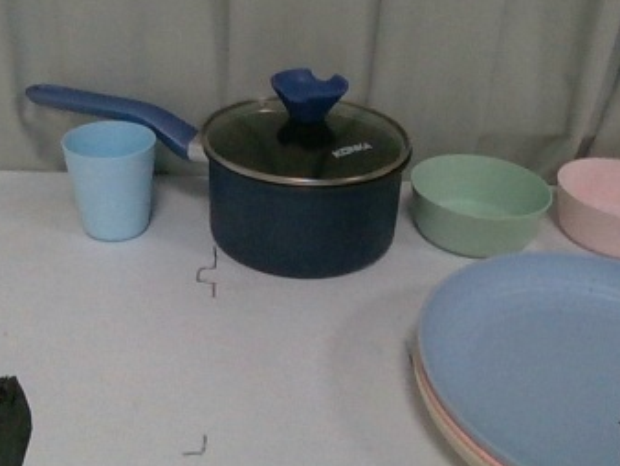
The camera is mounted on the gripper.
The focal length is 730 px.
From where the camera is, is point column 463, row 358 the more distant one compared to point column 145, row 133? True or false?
false
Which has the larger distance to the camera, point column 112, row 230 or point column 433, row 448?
point column 112, row 230
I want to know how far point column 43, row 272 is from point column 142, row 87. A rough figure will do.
8 in
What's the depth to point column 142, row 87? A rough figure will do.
25 in
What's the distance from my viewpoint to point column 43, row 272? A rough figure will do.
22 in
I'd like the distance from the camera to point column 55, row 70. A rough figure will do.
25 in
